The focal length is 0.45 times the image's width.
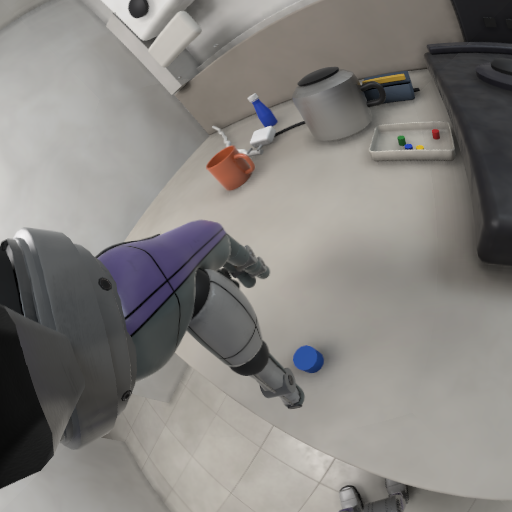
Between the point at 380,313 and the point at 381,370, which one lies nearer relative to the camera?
the point at 381,370

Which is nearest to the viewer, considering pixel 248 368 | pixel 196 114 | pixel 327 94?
pixel 248 368

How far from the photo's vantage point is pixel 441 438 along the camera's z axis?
10.5cm

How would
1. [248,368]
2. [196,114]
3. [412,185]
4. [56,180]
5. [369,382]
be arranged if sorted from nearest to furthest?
1. [248,368]
2. [369,382]
3. [412,185]
4. [56,180]
5. [196,114]

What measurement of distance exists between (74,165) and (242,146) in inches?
34.05

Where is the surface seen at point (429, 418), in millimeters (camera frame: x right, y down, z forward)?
(149, 140, 124)

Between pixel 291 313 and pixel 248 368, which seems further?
pixel 291 313

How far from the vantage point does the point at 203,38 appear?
75.1 cm

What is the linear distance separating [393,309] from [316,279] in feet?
0.34

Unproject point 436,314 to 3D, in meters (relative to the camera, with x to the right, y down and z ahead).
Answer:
(0.176, 0.057, 0.173)

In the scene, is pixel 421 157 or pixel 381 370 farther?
pixel 421 157

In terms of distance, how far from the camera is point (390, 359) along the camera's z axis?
17.8 centimetres

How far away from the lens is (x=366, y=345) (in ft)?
0.66

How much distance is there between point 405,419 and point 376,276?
0.16 m

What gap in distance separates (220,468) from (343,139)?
59.91 inches

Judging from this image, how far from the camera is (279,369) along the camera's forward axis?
0.388ft

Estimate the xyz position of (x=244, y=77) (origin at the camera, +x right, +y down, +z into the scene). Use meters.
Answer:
(-0.049, -0.765, 0.786)

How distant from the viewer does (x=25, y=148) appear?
62.2cm

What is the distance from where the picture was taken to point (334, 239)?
0.987 feet

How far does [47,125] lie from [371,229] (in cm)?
139.3

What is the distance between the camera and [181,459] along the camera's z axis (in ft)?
3.28

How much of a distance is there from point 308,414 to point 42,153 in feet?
4.48

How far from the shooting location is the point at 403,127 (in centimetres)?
32.5
